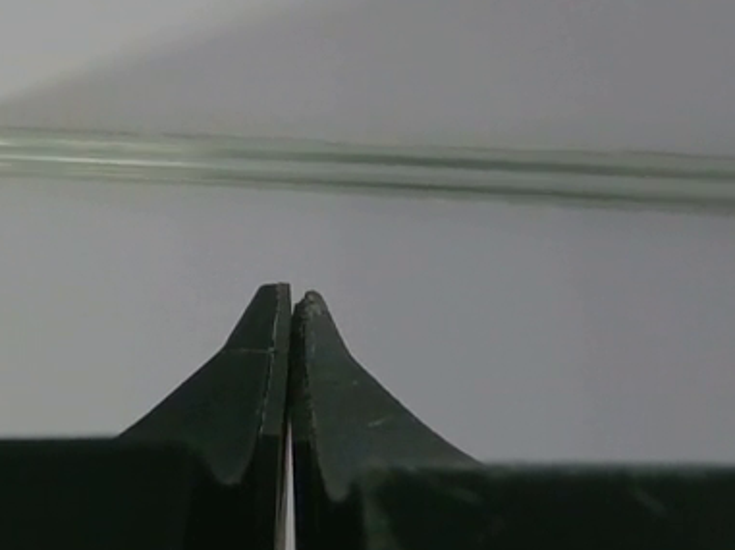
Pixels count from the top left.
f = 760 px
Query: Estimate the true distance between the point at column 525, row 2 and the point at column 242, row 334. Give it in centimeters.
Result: 42.2
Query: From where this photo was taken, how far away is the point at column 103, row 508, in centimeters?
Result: 3.2
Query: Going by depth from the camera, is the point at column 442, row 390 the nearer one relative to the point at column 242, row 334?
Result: Nope
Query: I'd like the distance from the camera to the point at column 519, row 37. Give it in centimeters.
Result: 50.0
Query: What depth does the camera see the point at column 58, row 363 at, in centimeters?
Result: 55.6
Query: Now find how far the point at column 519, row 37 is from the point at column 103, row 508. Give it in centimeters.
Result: 51.0
